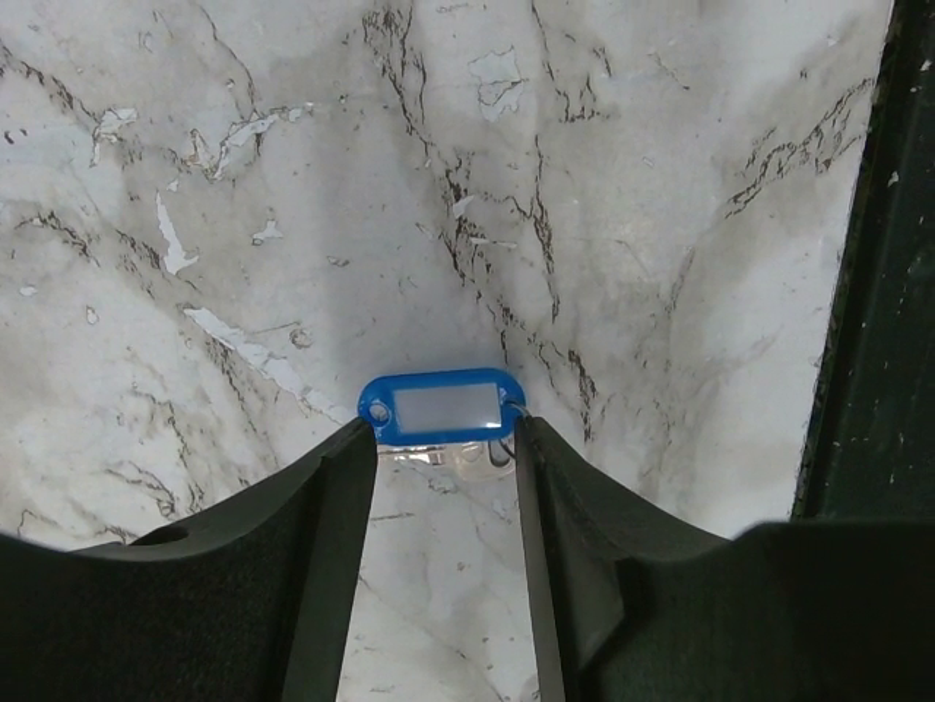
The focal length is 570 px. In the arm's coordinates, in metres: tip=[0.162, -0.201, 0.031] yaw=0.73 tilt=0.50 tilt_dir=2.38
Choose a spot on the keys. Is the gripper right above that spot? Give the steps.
Keys: at (440, 408)
Where the gripper would land: (448, 407)
Offset right in the picture ~ -0.002 m
Offset up in the picture ~ -0.001 m
Picture right, in the arm's axes = (cos(yaw), sin(yaw)) = (cos(0.73), sin(0.73)) = (0.745, 0.667)
Picture up, in the arm's axes = (-sin(yaw), cos(yaw)) = (-0.667, 0.745)
Move = offset right * picture right + offset up * picture up = -0.002 * (0.745, 0.667) + (-0.001) * (-0.667, 0.745) = (-0.001, -0.002) m
Target = tip + move = (0.162, -0.201) + (-0.001, -0.002) = (0.161, -0.203) m
Length of the move = sqrt((-0.001)**2 + (-0.002)**2) = 0.002 m
Lined up (within 0.02 m)? 0.002 < 0.02, so yes
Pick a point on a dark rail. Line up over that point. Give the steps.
Dark rail: at (877, 293)
Where the gripper would land: (448, 407)
Offset right in the picture ~ 0.115 m
Offset up in the picture ~ 0.033 m
Picture right, in the arm's axes = (cos(yaw), sin(yaw)) = (cos(0.73), sin(0.73)) = (0.745, 0.667)
Picture up, in the arm's axes = (-sin(yaw), cos(yaw)) = (-0.667, 0.745)
Move = offset right * picture right + offset up * picture up = 0.115 * (0.745, 0.667) + 0.033 * (-0.667, 0.745) = (0.064, 0.101) m
Target = tip + move = (0.162, -0.201) + (0.064, 0.101) = (0.226, -0.100) m
Length of the move = sqrt(0.064**2 + 0.101**2) = 0.120 m
Lined up to begin with (within 0.02 m)? 0.120 >= 0.02, so no
